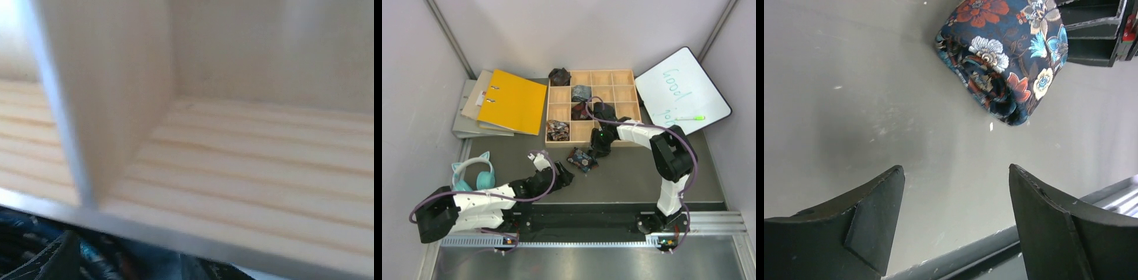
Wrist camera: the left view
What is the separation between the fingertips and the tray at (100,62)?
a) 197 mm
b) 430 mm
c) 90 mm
c
